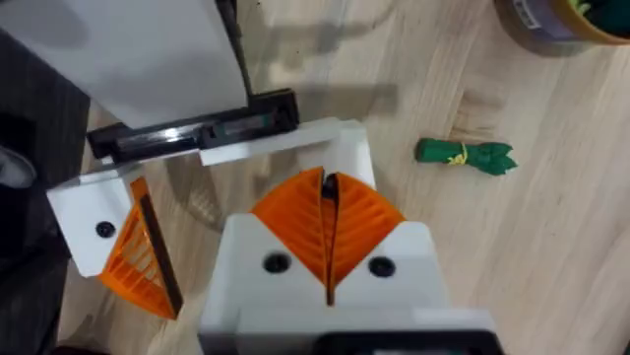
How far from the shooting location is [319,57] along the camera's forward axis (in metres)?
0.36

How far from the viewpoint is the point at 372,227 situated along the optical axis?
16.2cm

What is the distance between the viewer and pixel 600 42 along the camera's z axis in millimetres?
292

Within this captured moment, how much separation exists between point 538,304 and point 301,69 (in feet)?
1.27

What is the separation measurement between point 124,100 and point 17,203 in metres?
1.43

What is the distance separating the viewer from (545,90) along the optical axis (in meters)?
0.38

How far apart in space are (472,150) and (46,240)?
408mm

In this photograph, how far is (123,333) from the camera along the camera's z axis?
405 mm

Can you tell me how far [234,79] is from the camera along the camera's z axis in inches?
6.16

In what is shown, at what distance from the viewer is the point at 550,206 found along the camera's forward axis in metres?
0.41

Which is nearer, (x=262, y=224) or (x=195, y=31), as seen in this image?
(x=195, y=31)

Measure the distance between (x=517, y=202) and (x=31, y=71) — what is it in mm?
1397

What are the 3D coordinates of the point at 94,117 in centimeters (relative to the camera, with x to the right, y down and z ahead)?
(-22.2, -5.3, 35.5)

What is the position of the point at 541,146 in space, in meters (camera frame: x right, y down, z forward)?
(0.242, -0.028, 0.391)

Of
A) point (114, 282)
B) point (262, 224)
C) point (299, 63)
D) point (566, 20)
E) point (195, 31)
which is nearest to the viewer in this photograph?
point (195, 31)

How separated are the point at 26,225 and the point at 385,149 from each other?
4.547ft

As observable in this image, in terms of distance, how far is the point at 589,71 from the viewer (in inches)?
14.88

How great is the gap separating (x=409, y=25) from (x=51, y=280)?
1465mm

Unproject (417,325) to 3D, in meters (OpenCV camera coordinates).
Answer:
(0.029, 0.045, 0.104)

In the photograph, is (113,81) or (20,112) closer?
(113,81)

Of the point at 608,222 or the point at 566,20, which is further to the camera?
the point at 608,222

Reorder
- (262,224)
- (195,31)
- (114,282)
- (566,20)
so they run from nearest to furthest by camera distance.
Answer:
(195,31)
(262,224)
(114,282)
(566,20)

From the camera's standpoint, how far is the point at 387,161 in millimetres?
384
